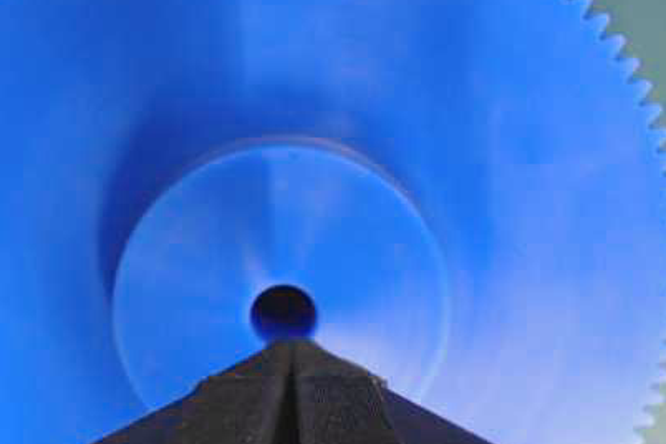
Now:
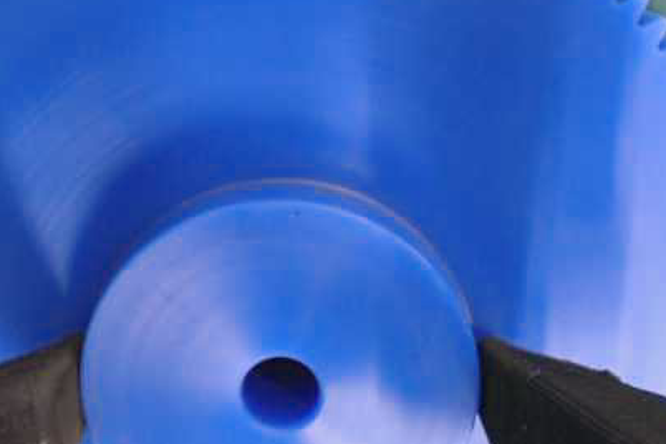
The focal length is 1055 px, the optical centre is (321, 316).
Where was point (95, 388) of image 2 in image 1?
[125, 302]
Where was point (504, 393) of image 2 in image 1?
on the gripper
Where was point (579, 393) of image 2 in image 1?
on the gripper
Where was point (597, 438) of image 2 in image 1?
on the gripper
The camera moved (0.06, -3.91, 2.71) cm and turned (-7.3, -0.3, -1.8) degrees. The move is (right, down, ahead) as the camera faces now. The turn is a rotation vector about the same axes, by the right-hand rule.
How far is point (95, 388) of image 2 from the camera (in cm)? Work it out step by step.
Same point in image 1: (125, 302)
Lens distortion: small
Corrected for the turn = (125, 302) rotated by (7.3, 0.3, 1.8) degrees = (131, 161)
Shift in y = 161 - 388 = -227 px
Pixels from centre = 161 - 316 = -155 px
Depth = (focal length · move down - pixels from centre · move ahead) / shift = (1055 · (-3.91) - (-155) · 2.71) / (-227) = (-4125.05 - (-420.05)) / (-227) = -3705 / (-227) = 16.3 cm
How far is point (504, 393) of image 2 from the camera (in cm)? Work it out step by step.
Same point in image 1: it moves with the camera, so can't triangulate
Depth by eye ≈ 15.0 cm
